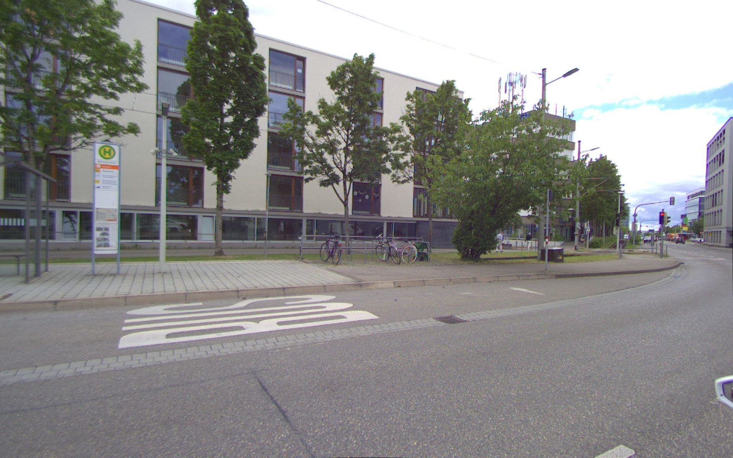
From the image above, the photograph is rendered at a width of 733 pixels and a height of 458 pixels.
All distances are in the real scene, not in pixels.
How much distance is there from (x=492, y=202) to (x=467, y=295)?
331 inches

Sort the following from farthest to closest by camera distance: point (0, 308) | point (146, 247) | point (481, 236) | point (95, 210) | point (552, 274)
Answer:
point (146, 247), point (481, 236), point (552, 274), point (95, 210), point (0, 308)

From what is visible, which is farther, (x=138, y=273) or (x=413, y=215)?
(x=413, y=215)

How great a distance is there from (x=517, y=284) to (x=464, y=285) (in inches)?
62.4

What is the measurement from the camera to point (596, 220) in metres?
66.8

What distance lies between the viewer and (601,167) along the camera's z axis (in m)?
53.9

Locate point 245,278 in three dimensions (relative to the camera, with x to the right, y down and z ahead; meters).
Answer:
(-2.95, 1.08, 8.98)

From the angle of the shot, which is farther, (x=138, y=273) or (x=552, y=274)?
(x=552, y=274)

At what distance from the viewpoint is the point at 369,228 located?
57.5m

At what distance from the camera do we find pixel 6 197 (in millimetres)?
17706

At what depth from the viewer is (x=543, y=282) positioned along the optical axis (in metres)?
11.3

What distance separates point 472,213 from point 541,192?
2.81 meters

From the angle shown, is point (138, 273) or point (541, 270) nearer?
point (138, 273)

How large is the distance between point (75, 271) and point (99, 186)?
2038 mm

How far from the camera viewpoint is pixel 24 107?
13.5 meters

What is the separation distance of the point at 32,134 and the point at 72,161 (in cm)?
574

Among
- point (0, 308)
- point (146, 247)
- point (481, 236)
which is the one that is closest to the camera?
point (0, 308)

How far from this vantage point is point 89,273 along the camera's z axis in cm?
885

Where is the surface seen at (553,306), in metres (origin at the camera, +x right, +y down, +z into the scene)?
(3.89, 1.53, 7.95)

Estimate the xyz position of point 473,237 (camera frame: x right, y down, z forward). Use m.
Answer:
(4.55, 0.22, 16.35)

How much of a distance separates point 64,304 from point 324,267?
21.1 ft

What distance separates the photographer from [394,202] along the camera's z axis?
30645 mm

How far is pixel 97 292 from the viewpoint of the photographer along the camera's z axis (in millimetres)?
6926
